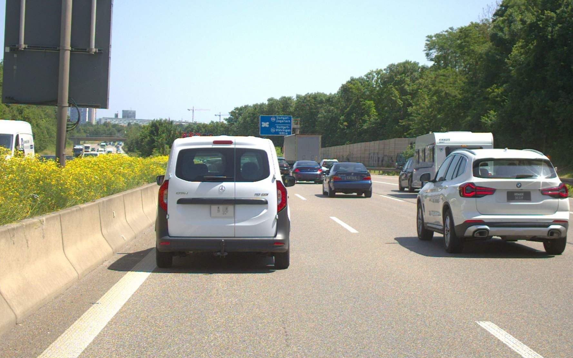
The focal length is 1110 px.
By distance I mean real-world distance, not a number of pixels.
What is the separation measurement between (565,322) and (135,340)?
13.2ft

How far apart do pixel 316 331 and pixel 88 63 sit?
34.6 ft

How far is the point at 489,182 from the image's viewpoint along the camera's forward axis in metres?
16.6

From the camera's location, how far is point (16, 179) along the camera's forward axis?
12022 mm

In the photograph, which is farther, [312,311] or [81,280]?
[81,280]

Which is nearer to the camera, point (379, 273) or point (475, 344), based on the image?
point (475, 344)

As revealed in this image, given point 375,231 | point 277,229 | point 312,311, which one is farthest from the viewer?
point 375,231

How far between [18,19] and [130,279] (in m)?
7.15

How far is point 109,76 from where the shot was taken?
752 inches

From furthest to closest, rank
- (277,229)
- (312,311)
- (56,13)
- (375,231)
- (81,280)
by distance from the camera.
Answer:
1. (375,231)
2. (56,13)
3. (277,229)
4. (81,280)
5. (312,311)

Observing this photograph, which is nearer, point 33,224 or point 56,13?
point 33,224

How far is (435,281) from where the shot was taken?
13.7 meters

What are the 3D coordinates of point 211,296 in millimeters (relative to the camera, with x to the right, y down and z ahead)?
(-820, 1279, 12074)

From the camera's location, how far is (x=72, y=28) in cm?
1880

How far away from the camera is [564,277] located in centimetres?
1434

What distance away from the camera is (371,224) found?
25339 mm

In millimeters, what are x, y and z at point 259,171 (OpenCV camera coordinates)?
(-339, -96, 14069)

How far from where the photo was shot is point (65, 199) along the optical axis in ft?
47.0

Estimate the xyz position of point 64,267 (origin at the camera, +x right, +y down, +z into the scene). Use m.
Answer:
(-2.49, 0.99, 12.41)

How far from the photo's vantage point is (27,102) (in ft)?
62.0

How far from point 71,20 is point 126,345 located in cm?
1103

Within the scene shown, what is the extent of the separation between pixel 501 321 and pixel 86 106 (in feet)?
34.6

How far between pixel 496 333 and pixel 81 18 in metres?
11.4
